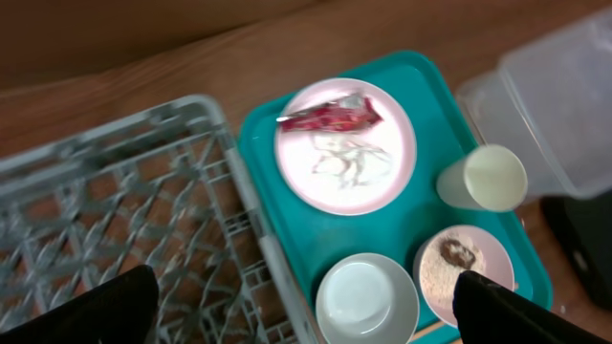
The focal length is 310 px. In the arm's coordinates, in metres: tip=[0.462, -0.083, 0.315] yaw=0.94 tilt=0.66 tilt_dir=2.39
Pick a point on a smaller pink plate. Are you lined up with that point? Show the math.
Smaller pink plate: at (354, 200)
Going straight down, the gripper lands at: (282, 245)
Gap right in the picture ≈ 0.094 m
Gap up in the picture ≈ 0.060 m
Picture right, in the arm's axes = (cos(yaw), sin(yaw)) = (cos(0.94), sin(0.94)) = (0.590, 0.808)
Picture up, in the arm's axes = (-sin(yaw), cos(yaw)) = (-0.808, 0.590)
Move = gap right · picture right + gap up · picture up = 0.094 · (0.590, 0.808) + 0.060 · (-0.808, 0.590) = (0.007, 0.111) m
Target = tip + move = (0.462, -0.083) + (0.007, 0.111) = (0.469, 0.028) m
Length of the move = √(0.007² + 0.111²) = 0.111 m
Lined up (within 0.02 m)? 0.111 ≥ 0.02, so no
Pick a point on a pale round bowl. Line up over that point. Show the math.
Pale round bowl: at (366, 294)
Going straight down, the gripper lands at: (282, 245)
Gap right in the picture ≈ 0.109 m
Gap up in the picture ≈ -0.061 m
Picture right, in the arm's axes = (cos(yaw), sin(yaw)) = (cos(0.94), sin(0.94)) = (0.590, 0.808)
Picture up, in the arm's axes = (-sin(yaw), cos(yaw)) = (-0.808, 0.590)
Move = gap right · picture right + gap up · picture up = 0.109 · (0.590, 0.808) + (-0.061) · (-0.808, 0.590) = (0.114, 0.052) m
Target = tip + move = (0.462, -0.083) + (0.114, 0.052) = (0.576, -0.031) m
Length of the move = √(0.114² + 0.052²) = 0.125 m
Lined up before the move (within 0.02 m)? 0.125 ≥ 0.02, so no
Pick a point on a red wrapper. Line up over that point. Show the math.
Red wrapper: at (345, 115)
Going straight down, the gripper lands at: (282, 245)
Gap right in the picture ≈ 0.079 m
Gap up in the picture ≈ 0.170 m
Picture right, in the arm's axes = (cos(yaw), sin(yaw)) = (cos(0.94), sin(0.94)) = (0.590, 0.808)
Picture up, in the arm's axes = (-sin(yaw), cos(yaw)) = (-0.808, 0.590)
Move = gap right · picture right + gap up · picture up = 0.079 · (0.590, 0.808) + 0.170 · (-0.808, 0.590) = (-0.091, 0.164) m
Target = tip + move = (0.462, -0.083) + (-0.091, 0.164) = (0.371, 0.081) m
Length of the move = √((-0.091)² + 0.164²) = 0.188 m
Lined up before the move (within 0.02 m)? 0.188 ≥ 0.02, so no
